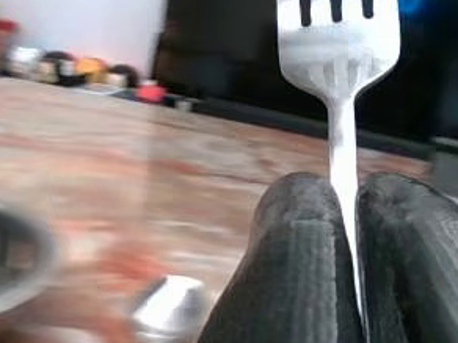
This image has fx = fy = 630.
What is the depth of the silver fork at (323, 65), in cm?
11.7
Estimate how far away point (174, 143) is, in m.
0.801
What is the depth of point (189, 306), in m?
0.340
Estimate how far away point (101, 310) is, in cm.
35.3
